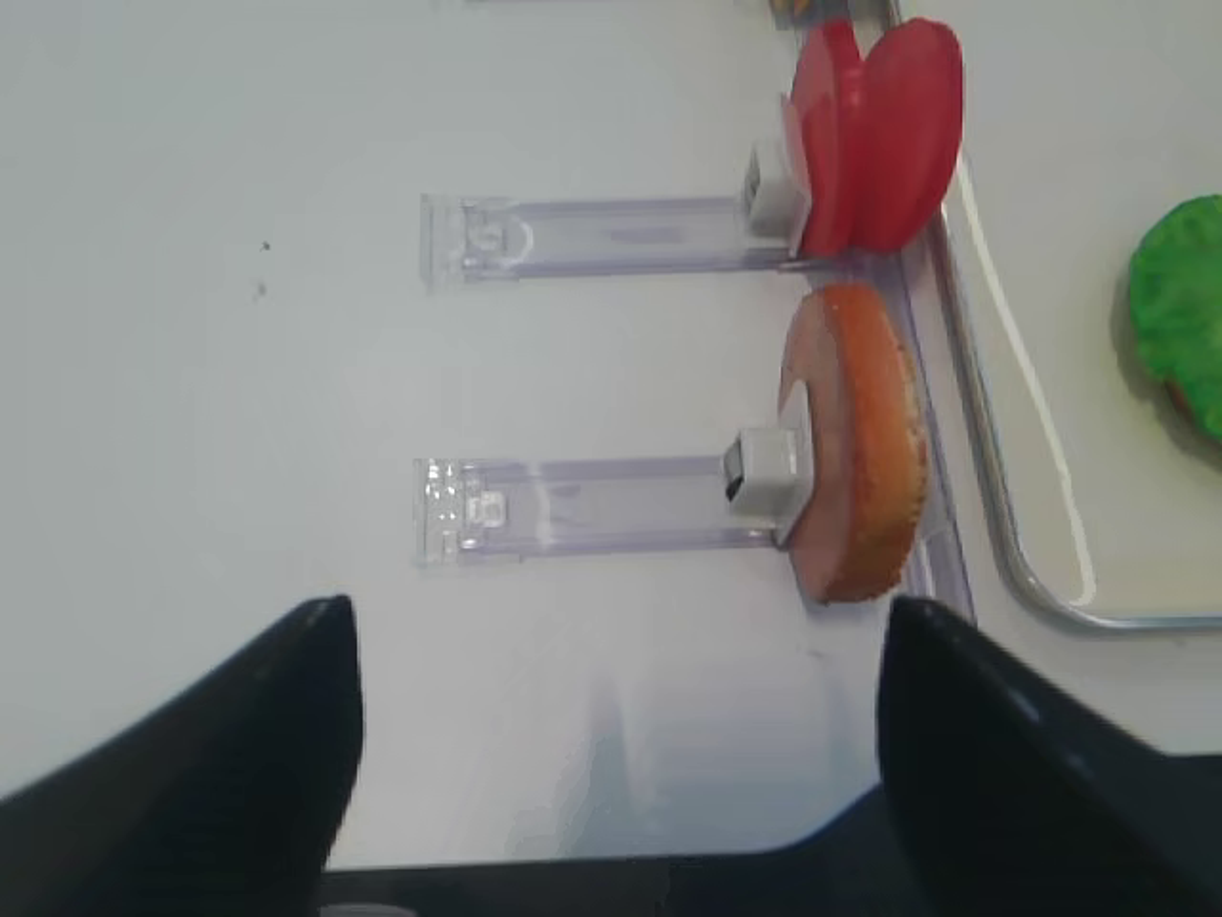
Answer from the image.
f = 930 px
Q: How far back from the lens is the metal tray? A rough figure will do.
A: approx. 40 cm
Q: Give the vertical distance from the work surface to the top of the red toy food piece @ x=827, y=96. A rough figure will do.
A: approx. 8 cm
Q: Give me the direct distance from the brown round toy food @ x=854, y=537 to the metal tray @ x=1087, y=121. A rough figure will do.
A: approx. 26 cm
